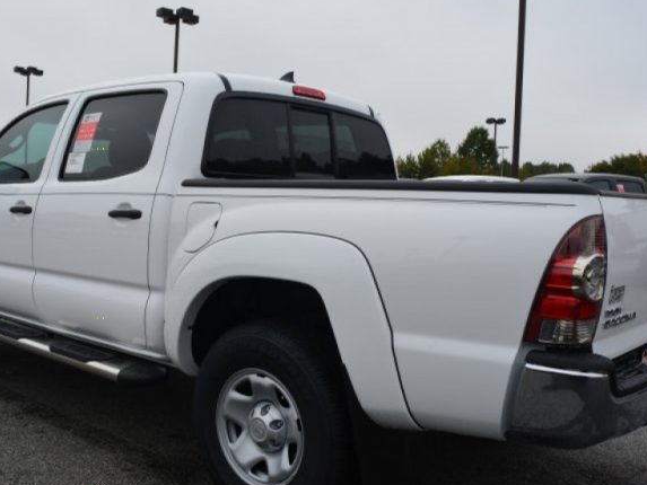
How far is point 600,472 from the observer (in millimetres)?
3932

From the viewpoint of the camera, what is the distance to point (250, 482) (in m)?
3.12

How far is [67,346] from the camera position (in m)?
4.03

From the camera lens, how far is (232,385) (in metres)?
3.20

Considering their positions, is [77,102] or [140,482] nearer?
[140,482]

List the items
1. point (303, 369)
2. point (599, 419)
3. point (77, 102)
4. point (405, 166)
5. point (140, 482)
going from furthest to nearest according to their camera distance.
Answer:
point (405, 166), point (77, 102), point (140, 482), point (303, 369), point (599, 419)

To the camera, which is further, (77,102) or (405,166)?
(405,166)

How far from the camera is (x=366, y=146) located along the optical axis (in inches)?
190

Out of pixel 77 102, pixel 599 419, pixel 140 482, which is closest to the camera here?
pixel 599 419

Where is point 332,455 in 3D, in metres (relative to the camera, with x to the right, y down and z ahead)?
(0.03, 0.80, 2.80)

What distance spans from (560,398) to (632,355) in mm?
674

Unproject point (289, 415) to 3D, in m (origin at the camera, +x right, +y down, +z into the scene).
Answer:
(-0.14, 0.70, 3.02)

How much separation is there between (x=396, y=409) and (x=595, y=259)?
0.85 meters

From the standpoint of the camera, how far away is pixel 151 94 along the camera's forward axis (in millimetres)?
3977

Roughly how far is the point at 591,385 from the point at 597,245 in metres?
0.45

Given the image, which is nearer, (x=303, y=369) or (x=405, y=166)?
(x=303, y=369)

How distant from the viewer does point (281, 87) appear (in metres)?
4.22

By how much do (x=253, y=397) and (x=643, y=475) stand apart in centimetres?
217

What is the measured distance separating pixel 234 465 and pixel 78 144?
2136 millimetres

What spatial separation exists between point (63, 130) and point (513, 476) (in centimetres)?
317

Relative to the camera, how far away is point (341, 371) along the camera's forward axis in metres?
2.93

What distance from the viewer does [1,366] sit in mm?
5787

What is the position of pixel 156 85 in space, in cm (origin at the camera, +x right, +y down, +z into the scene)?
(-87, -82, 396)
